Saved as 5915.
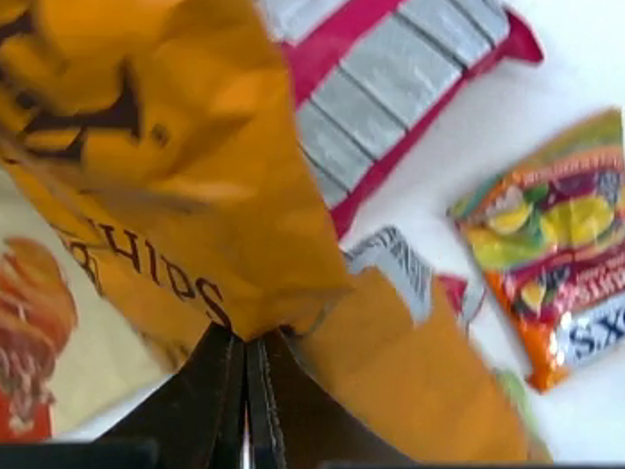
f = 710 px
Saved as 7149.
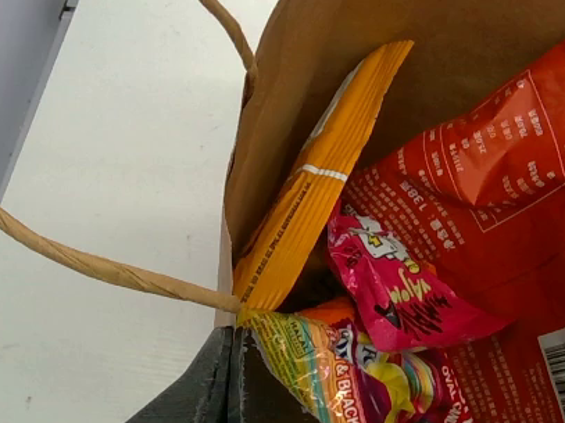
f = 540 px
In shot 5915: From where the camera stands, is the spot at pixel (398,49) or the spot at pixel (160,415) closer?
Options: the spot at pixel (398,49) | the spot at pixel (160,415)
the spot at pixel (160,415)
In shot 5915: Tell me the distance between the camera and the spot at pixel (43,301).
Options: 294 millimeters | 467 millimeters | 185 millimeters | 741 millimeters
467 millimeters
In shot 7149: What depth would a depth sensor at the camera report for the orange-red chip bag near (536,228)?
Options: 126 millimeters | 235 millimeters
235 millimeters
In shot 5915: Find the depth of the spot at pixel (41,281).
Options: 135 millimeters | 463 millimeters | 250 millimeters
463 millimeters
